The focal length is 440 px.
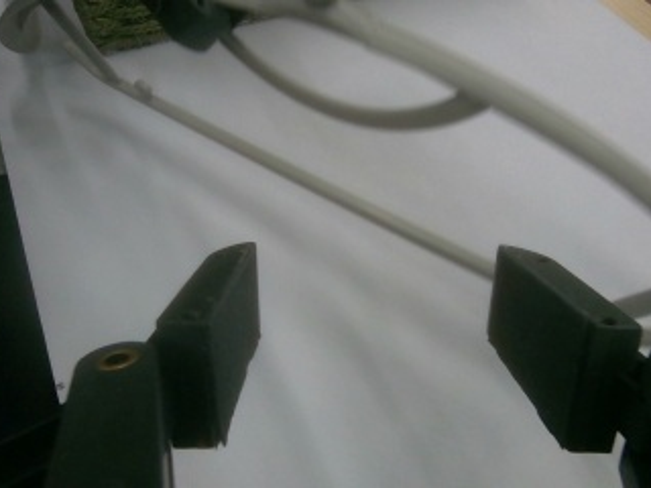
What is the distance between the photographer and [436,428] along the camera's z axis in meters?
0.20

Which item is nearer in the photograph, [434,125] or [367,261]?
[367,261]

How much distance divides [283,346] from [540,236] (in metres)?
0.17

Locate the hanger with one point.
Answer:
[534, 112]

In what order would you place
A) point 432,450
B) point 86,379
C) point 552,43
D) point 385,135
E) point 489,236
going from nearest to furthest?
1. point 86,379
2. point 432,450
3. point 489,236
4. point 385,135
5. point 552,43

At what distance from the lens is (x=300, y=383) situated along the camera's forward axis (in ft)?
0.68

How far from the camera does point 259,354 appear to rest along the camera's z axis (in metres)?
0.21

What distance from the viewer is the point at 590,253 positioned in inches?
10.15

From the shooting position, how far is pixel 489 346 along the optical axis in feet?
0.73

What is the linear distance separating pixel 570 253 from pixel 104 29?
1.090ft

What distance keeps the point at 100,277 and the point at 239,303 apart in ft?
0.56

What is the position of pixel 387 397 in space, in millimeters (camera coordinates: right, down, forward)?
(29, 72, 206)

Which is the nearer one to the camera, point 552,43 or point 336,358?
point 336,358

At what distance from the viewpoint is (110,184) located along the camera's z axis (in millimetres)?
253

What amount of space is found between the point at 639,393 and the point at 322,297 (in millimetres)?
170

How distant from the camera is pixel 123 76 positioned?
30.0 centimetres

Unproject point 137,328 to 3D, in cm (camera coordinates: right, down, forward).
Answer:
(-9.0, 4.0, 21.2)

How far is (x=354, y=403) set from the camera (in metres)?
0.20
